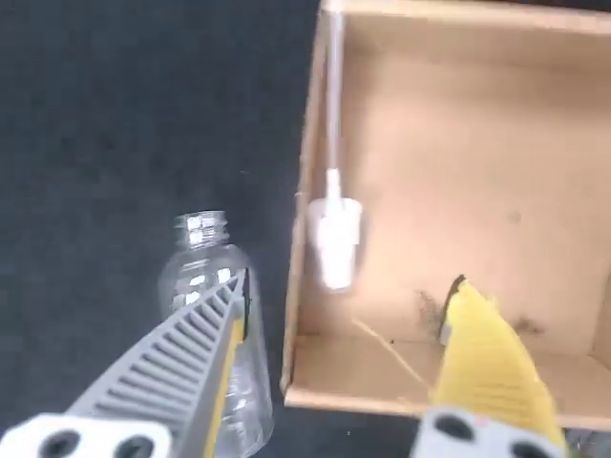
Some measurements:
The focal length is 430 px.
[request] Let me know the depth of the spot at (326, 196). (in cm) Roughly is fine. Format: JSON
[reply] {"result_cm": 21}
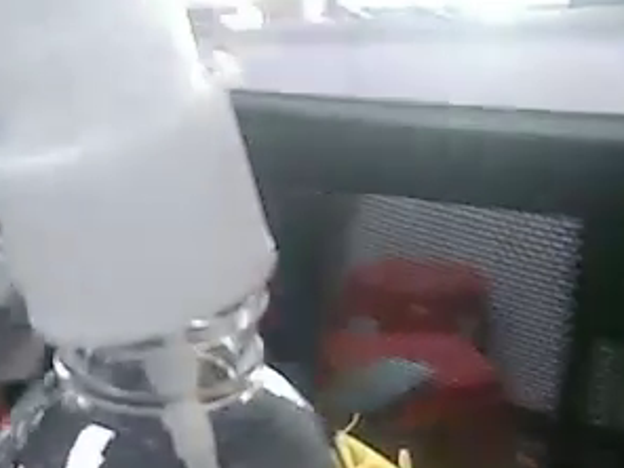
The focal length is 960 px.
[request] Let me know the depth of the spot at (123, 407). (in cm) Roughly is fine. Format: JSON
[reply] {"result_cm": 9}
